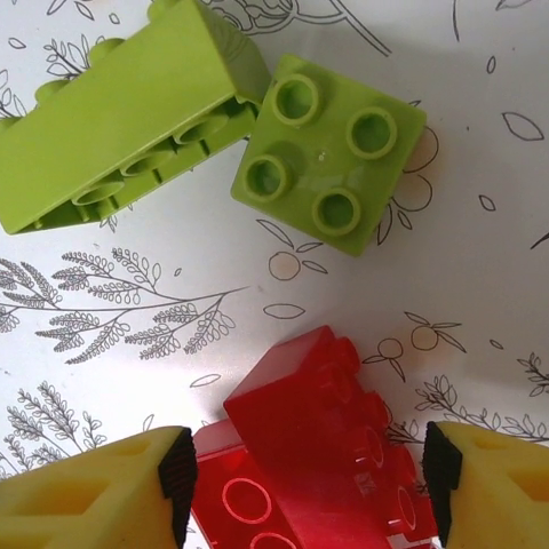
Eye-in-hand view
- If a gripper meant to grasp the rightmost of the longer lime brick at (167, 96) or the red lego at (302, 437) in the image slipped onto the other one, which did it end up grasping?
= the longer lime brick
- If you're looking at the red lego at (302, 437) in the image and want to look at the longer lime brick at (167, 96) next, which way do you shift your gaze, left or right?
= left
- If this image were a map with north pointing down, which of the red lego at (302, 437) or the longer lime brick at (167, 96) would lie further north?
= the red lego
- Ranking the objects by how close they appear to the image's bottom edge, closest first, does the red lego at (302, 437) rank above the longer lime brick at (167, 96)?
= yes
